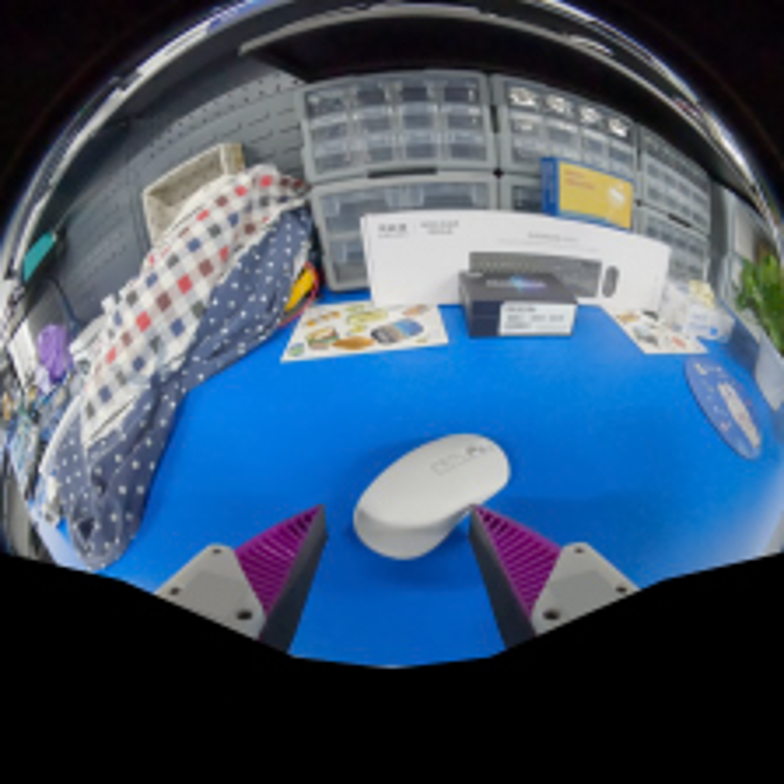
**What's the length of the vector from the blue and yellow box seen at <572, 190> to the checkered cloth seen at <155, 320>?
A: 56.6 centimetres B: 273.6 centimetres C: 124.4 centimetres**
A

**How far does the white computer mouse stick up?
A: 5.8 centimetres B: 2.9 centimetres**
B

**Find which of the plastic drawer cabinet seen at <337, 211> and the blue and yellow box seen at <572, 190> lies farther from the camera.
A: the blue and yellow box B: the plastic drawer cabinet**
B

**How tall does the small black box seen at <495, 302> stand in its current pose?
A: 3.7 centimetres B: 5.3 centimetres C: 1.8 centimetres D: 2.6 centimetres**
B

